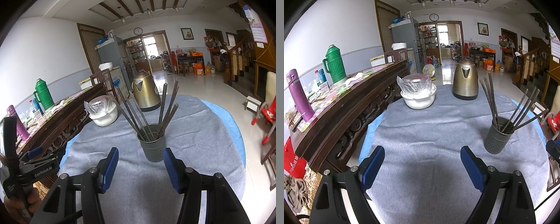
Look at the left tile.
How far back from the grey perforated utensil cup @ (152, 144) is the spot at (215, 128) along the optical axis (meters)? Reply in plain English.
That's about 0.074 m.
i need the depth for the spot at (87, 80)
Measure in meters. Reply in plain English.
1.614 m or so.
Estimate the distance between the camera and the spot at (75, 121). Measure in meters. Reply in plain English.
About 0.631 m from the camera.
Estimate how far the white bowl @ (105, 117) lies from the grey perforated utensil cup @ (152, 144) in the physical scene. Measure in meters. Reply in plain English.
0.369 m
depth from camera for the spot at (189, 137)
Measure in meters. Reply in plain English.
Maybe 0.361 m.
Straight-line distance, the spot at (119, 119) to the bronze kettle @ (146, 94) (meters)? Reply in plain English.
About 0.219 m apart.
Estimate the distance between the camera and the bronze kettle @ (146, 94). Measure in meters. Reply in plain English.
Depth: 0.560 m.
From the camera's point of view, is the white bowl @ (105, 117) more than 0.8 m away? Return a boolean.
False
